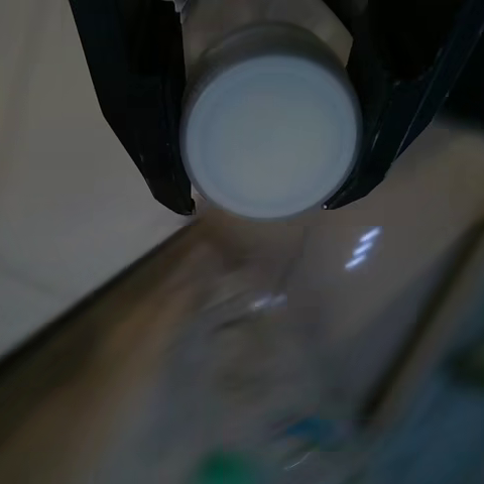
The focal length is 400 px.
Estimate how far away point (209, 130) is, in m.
0.075
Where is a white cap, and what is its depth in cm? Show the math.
Position in the image: (270, 136)
Edges: (182, 119), (361, 119)
Apparent span = 361 - 182 = 179 px
Actual span ≈ 3.3 cm
Distance = focal length * actual span / apparent span = 400 * 3.3 / 179 = 7.4 cm
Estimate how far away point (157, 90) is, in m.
0.066
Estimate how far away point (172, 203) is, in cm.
9.4
